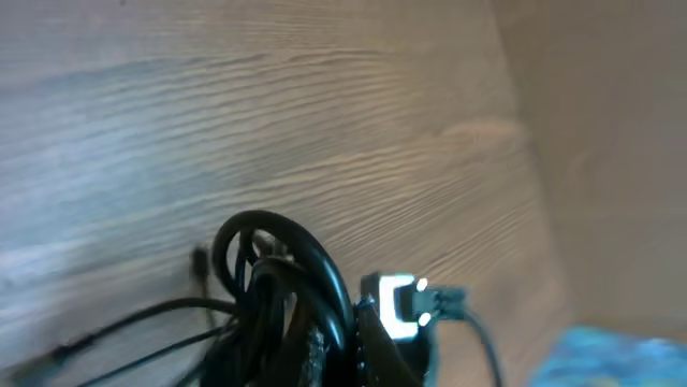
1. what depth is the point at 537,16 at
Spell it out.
twenty-four inches
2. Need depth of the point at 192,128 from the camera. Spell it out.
twelve inches
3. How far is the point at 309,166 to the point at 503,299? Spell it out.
sixteen inches
